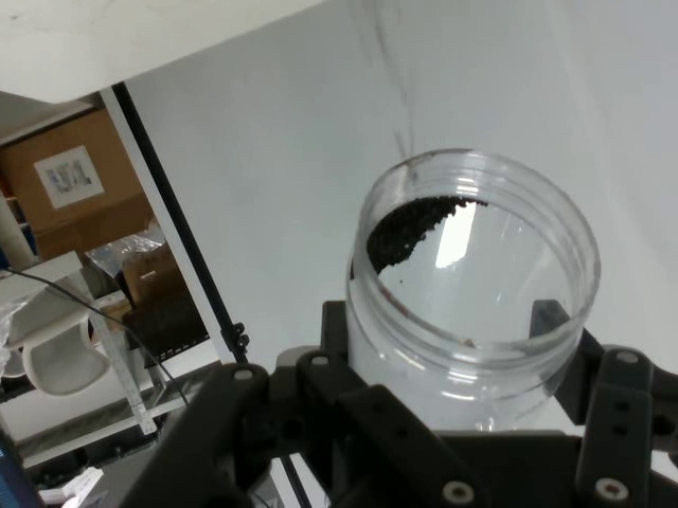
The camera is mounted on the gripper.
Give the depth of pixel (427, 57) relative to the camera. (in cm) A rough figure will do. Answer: Approx. 100 cm.
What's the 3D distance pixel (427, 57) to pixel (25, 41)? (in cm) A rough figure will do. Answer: Approx. 66 cm.
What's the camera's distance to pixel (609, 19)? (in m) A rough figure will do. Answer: Approx. 0.96 m.
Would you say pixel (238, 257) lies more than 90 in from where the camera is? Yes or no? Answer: No.
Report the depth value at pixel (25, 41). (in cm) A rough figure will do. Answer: Approx. 48 cm.
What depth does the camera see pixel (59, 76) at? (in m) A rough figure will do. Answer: Approx. 0.61 m.
